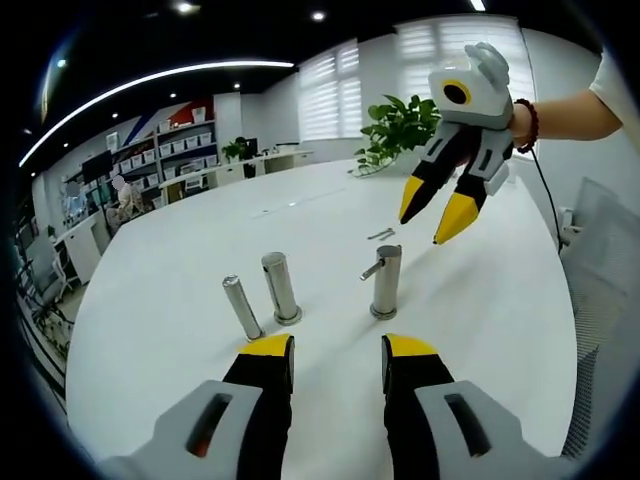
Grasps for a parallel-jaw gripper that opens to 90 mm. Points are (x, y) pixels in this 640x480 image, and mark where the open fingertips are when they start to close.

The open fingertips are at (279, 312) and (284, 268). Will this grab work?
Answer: Yes

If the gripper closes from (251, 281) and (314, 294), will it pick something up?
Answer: Yes

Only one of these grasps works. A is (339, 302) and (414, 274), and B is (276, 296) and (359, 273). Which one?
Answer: A

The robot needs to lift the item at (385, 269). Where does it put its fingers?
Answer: [[361, 282], [408, 292]]

